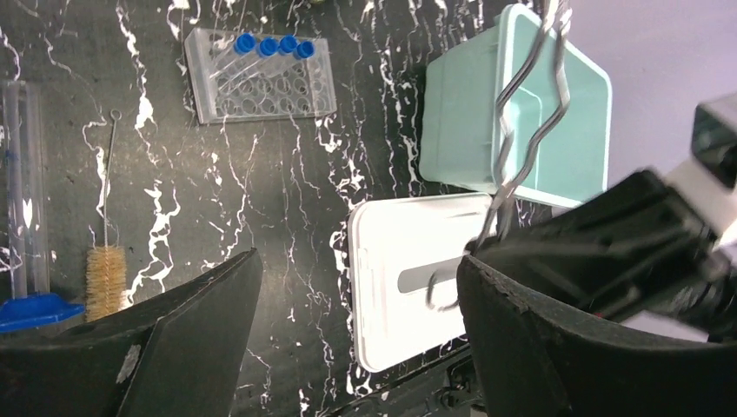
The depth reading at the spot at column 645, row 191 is 22.4 cm.
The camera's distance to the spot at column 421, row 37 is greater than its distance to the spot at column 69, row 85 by 23.6 cm.
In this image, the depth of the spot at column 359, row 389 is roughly 47.1 cm.
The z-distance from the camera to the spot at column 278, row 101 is 37.5 cm.
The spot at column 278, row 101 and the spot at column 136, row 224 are 17.3 cm apart.
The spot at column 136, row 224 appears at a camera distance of 31.7 cm.
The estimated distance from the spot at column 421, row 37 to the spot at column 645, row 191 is 38.8 cm.
